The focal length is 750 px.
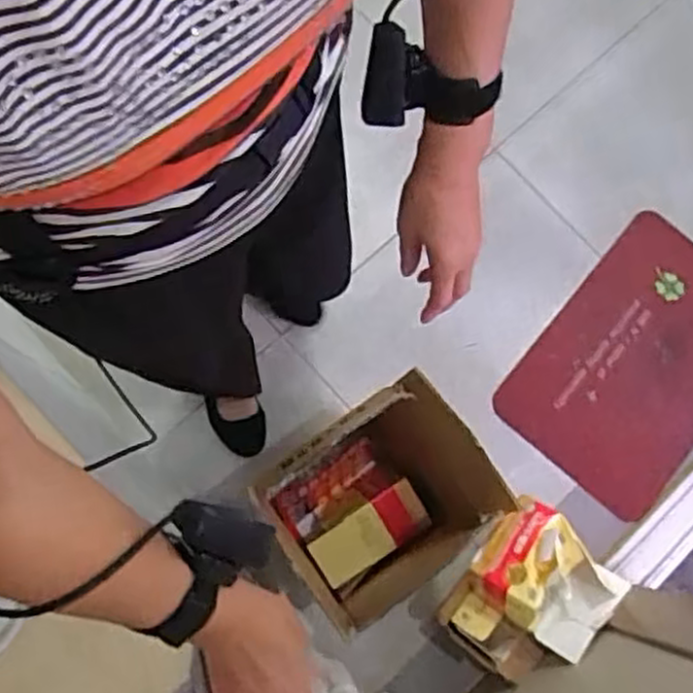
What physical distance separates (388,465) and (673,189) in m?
0.87

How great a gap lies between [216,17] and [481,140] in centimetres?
33.1

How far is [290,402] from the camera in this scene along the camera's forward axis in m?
1.41

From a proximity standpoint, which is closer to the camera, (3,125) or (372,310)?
(3,125)

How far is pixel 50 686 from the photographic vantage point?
60.4cm

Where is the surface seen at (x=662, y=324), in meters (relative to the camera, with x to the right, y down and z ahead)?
(0.644, -0.045, 1.534)

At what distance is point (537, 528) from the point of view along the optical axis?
1185 mm

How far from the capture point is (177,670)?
62.1 cm

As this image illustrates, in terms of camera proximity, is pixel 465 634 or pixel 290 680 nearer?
pixel 290 680

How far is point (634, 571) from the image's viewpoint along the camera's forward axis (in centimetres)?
142.9

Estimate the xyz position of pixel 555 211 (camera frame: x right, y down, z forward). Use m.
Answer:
(0.450, -0.291, 1.624)

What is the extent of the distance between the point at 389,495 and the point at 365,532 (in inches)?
3.03

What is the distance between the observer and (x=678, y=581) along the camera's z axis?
1.47m

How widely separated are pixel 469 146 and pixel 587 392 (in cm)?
103.5

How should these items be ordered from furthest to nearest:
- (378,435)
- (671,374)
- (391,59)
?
1. (671,374)
2. (378,435)
3. (391,59)

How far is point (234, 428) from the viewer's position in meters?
1.39

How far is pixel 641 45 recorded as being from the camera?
1775 millimetres

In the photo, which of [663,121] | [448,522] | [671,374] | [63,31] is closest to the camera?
[63,31]

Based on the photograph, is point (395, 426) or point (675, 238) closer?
point (395, 426)

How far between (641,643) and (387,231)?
0.80m

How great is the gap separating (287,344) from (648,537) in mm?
789

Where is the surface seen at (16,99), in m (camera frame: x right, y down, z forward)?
(-0.111, -0.083, 0.254)

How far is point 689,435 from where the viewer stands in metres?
1.49
